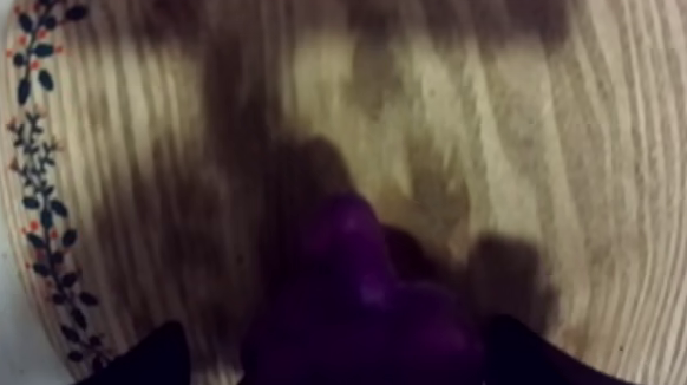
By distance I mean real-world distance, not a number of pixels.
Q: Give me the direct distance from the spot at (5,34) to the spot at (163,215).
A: 9.6 centimetres
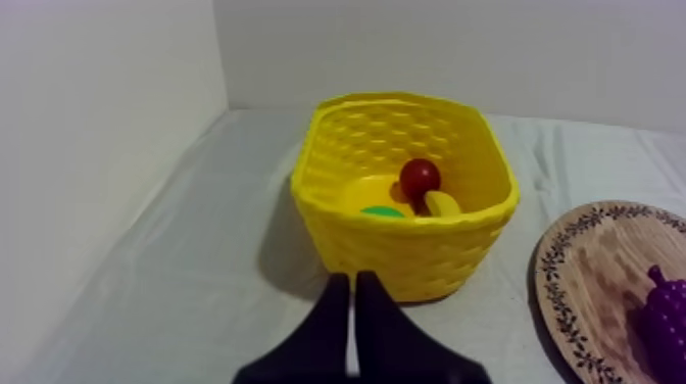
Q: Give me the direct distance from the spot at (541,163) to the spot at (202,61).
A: 59.7 centimetres
